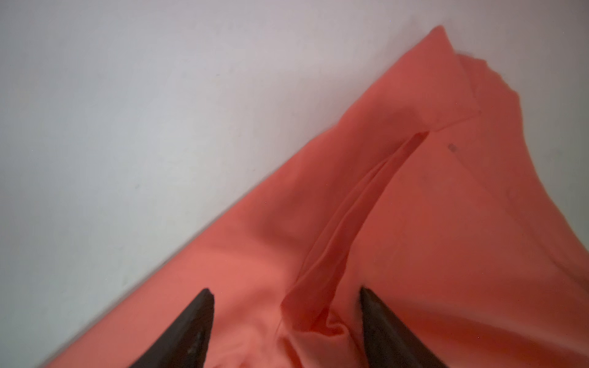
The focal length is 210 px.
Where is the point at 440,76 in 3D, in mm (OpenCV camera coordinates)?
(90, -57, 118)

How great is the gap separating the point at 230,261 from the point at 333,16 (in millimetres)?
159

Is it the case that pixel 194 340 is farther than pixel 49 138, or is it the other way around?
pixel 49 138

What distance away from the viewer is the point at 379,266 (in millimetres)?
112

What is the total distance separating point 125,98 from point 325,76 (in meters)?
0.141

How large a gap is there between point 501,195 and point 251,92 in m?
0.154

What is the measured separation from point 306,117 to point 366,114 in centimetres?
3.6

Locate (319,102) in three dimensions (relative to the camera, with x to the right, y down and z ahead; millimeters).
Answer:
(22, -47, 129)

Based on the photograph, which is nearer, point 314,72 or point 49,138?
point 314,72

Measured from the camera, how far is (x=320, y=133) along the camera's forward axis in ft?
0.420

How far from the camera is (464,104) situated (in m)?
0.114

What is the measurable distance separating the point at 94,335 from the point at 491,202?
0.260 metres

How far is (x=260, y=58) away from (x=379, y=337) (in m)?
0.151

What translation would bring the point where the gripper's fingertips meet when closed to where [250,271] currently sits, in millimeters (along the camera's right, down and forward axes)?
(-20, 1, 34)

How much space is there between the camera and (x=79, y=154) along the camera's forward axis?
151mm

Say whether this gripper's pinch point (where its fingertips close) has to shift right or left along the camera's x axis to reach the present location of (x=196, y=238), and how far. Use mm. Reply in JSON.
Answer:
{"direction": "left", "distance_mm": 57}

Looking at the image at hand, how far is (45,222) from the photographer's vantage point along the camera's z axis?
0.152 meters

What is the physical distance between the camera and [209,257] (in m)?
0.133

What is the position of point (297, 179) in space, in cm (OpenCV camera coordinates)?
(0.8, -0.2, 12.6)

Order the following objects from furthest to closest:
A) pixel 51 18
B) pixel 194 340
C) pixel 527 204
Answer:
pixel 51 18
pixel 527 204
pixel 194 340

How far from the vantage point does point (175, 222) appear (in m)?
0.138

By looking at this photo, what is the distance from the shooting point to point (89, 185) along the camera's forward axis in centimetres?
14.8

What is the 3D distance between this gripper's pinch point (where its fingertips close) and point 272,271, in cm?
3.3

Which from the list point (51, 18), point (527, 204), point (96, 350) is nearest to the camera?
point (527, 204)

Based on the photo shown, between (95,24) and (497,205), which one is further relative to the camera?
(95,24)

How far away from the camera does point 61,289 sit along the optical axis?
148 millimetres

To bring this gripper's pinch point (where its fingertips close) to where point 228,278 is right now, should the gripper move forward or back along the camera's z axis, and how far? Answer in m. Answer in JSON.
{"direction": "forward", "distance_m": 0.036}
